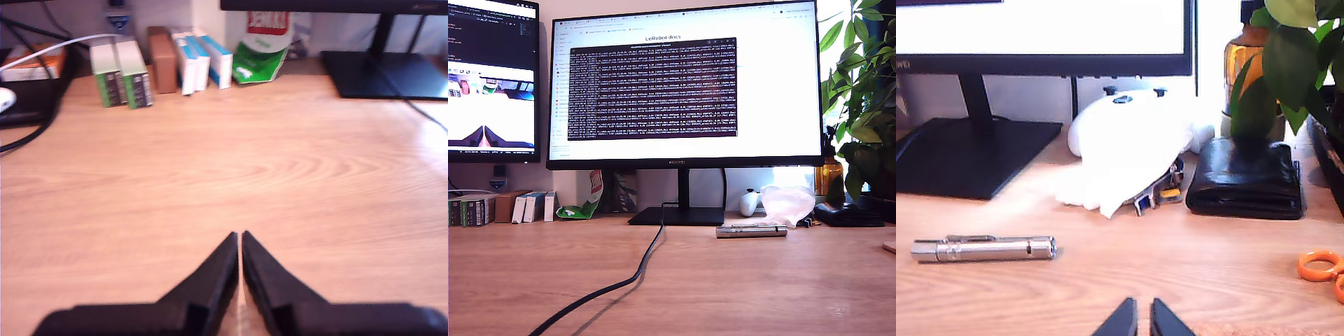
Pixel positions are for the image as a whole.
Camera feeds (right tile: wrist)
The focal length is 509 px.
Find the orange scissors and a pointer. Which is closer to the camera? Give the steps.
Orange scissors: pixel (1343, 274), depth ~ 34.4 cm
Pointer: pixel (984, 249), depth ~ 39.2 cm
Compare the depths: 34.4 < 39.2
Closer to the camera: orange scissors
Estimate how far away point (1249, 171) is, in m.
0.443
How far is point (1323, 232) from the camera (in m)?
0.398
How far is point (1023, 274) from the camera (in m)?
0.379
